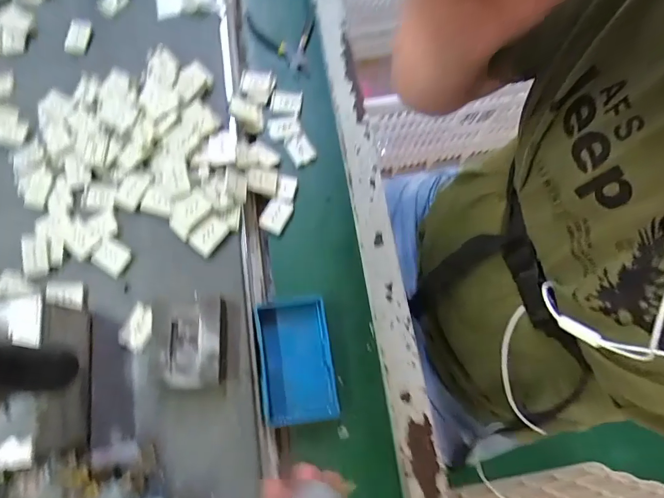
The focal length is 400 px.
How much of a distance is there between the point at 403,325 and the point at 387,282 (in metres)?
0.047

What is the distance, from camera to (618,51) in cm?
26.0

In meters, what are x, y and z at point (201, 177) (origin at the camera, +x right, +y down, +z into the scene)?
(-0.140, -0.076, 0.414)

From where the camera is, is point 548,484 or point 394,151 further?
point 548,484

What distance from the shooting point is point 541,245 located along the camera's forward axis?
36.5 cm

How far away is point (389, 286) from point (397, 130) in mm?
445

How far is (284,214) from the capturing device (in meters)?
0.448

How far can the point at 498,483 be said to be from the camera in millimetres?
967

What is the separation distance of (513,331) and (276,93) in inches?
14.80

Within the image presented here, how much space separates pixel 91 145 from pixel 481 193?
1.397 feet

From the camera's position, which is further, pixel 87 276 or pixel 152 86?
pixel 152 86

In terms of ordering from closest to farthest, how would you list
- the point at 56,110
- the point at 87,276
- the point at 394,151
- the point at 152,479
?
the point at 152,479, the point at 87,276, the point at 56,110, the point at 394,151

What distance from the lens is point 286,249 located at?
0.460 meters

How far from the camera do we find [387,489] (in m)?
0.461

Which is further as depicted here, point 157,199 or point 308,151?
point 308,151

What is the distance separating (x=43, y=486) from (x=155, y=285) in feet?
0.624

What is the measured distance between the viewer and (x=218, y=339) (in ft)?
1.174

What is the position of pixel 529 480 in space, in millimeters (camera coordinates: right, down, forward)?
(450, 532, 972)

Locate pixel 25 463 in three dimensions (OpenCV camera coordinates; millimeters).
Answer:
(-223, 156, 268)

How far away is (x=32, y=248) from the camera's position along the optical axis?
382 millimetres

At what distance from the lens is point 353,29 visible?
95.3 centimetres

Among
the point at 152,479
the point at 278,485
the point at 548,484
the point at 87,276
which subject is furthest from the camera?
the point at 548,484

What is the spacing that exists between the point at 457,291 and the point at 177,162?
322 mm
